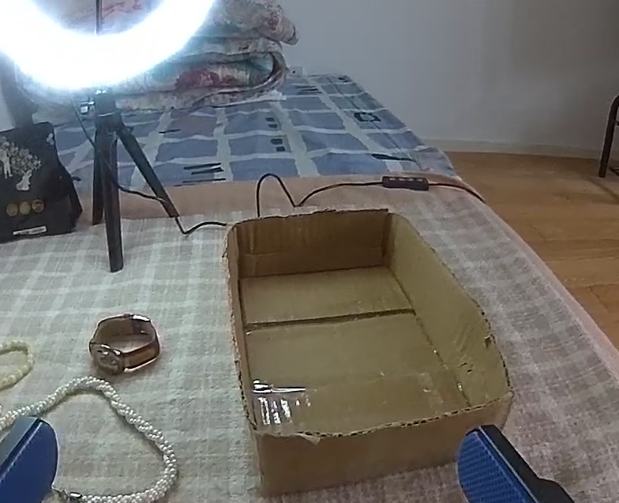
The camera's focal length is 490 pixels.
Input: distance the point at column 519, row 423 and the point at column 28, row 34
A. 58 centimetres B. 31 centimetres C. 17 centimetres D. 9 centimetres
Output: A
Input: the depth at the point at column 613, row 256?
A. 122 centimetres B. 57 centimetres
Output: A
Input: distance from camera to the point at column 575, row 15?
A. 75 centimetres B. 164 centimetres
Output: B
